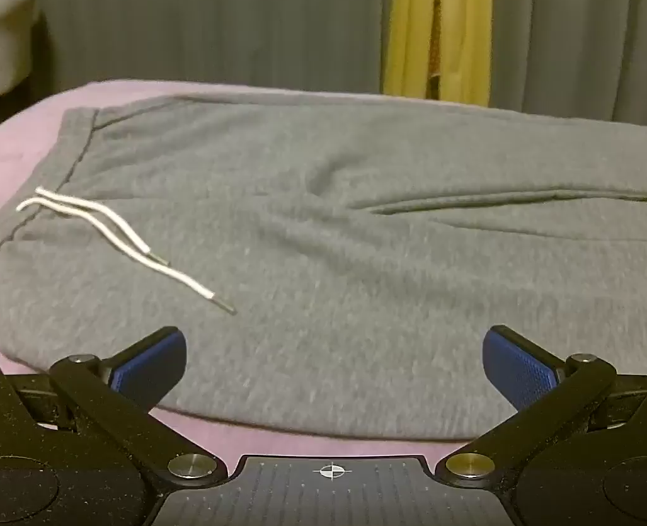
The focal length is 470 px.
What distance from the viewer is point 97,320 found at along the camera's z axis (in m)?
0.284

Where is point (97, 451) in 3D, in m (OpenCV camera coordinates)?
(-0.035, 0.030, 0.063)

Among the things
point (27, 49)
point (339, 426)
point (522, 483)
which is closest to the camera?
point (522, 483)

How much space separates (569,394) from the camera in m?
0.082

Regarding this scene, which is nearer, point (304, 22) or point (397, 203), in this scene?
point (397, 203)

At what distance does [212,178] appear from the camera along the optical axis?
0.416 m

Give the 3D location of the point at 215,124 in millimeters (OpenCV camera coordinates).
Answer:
(-123, -154, 505)

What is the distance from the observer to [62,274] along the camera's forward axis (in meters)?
0.316

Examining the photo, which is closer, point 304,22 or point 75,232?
point 75,232

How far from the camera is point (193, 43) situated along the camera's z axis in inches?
53.01

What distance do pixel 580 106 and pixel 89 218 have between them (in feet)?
4.081

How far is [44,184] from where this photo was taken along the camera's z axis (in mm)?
420

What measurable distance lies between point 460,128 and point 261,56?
1.017 meters

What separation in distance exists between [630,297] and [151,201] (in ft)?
1.293

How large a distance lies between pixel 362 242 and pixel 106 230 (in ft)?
0.680

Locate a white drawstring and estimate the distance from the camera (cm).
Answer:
(120, 240), 35.4 cm

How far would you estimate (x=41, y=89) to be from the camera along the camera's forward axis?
1.611 metres

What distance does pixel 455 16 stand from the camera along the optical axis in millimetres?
1022
